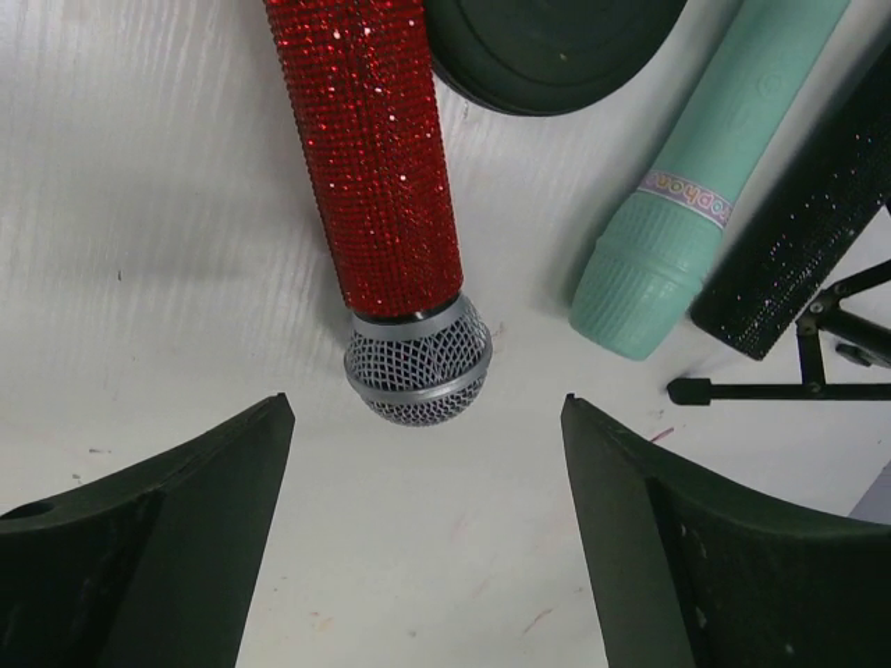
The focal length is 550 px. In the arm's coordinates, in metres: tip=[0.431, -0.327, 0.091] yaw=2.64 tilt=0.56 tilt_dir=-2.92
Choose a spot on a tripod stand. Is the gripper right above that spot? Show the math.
Tripod stand: at (868, 340)
Where the gripper would land: (395, 367)
Offset right in the picture ≈ 0.250 m
Offset up in the picture ≈ -0.046 m (measured parallel to the ground, though from here the point appears above the landing spot)
Picture right, in the arm's axes = (cos(yaw), sin(yaw)) = (cos(2.64), sin(2.64)) = (-0.877, 0.481)
Picture up, in the arm's axes = (-sin(yaw), cos(yaw)) = (-0.481, -0.877)
Move = offset right × picture right + offset up × picture up = 0.250 × (-0.877, 0.481) + (-0.046) × (-0.481, -0.877) = (-0.197, 0.161) m
New position = tip + move = (0.431, -0.327) + (-0.197, 0.161) = (0.234, -0.166) m
Distance to move = √((-0.197)² + 0.161²) = 0.254 m
Lined up (within 0.02 m)? 0.254 ≥ 0.02, so no
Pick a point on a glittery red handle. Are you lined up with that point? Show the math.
Glittery red handle: at (354, 56)
Where the gripper would land: (395, 367)
Offset right in the picture ≈ -0.004 m
Offset up in the picture ≈ 0.086 m
Picture right, in the arm's axes = (cos(yaw), sin(yaw)) = (cos(2.64), sin(2.64)) = (-0.877, 0.481)
Picture up, in the arm's axes = (-sin(yaw), cos(yaw)) = (-0.481, -0.877)
Move = offset right × picture right + offset up × picture up = -0.004 × (-0.877, 0.481) + 0.086 × (-0.481, -0.877) = (-0.038, -0.077) m
New position = tip + move = (0.431, -0.327) + (-0.038, -0.077) = (0.393, -0.404) m
Distance to move = √((-0.038)² + (-0.077)²) = 0.086 m
Lined up (within 0.02 m)? 0.086 ≥ 0.02, so no
